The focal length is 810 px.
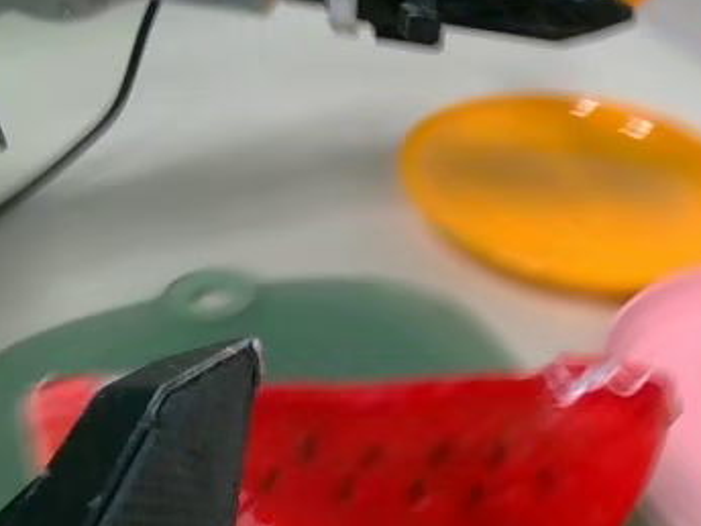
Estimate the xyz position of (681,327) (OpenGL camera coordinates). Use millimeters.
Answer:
(145, -28, -339)

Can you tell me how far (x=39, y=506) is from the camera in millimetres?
66

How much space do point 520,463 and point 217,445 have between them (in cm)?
13.9

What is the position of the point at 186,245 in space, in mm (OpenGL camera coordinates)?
(-75, 8, -390)

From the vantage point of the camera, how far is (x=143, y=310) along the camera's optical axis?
1.136ft

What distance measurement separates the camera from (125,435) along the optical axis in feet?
0.24

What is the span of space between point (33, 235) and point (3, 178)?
0.185 feet

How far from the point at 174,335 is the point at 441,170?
187 mm

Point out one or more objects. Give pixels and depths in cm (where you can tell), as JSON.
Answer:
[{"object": "yellow plate", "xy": [583, 184]}, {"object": "watermelon wedge", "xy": [433, 502], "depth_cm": 20.7}]

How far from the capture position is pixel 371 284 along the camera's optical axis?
0.37 metres

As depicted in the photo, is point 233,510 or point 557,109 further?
point 557,109

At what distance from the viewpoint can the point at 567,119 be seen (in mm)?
507

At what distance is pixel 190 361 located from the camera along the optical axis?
91mm

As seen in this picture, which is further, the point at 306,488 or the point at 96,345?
the point at 96,345

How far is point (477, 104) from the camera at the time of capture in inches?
19.83

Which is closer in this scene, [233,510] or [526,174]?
[233,510]

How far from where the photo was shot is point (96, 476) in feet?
0.22

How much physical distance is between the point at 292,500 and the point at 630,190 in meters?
0.32
